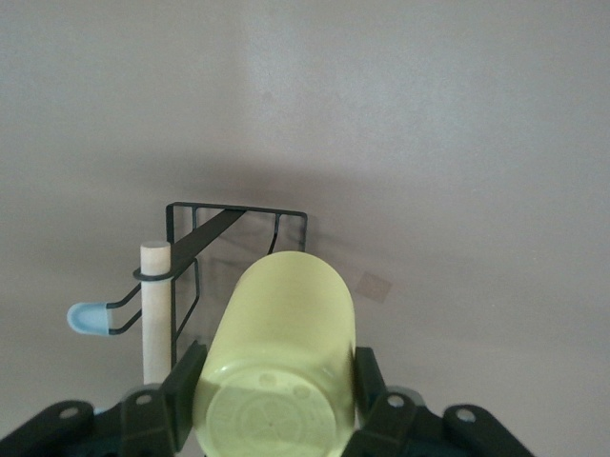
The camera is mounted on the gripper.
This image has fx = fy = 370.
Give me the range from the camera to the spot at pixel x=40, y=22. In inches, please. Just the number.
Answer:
12.6
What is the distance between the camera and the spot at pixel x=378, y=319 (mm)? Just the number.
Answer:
364
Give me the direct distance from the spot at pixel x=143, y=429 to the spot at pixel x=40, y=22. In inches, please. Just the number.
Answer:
14.7
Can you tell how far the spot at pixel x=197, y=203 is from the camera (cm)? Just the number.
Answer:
34.8
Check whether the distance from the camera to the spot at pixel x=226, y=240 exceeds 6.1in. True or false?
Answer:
true
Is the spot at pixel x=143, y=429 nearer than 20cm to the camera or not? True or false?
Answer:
true
